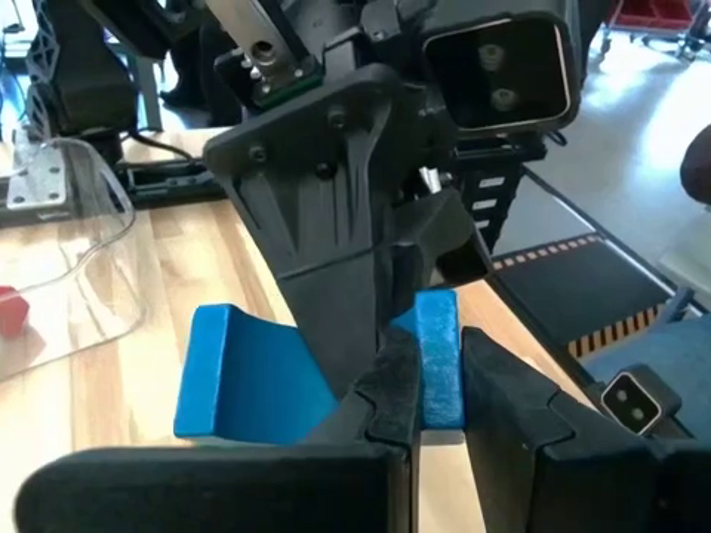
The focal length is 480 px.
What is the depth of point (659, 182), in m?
2.619
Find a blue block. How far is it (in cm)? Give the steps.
Position in the image: (436, 360)
Edges: (423, 292), (436, 429)
Apparent size = √((436 − 423)² + (429 − 292)²) = 138 px
Physical size ≈ 2.9 cm
Distance = focal length × physical size ÷ apparent size = 480 × 2.9 ÷ 138 = 10.1 cm
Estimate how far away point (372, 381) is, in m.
0.078
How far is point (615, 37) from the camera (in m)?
4.615
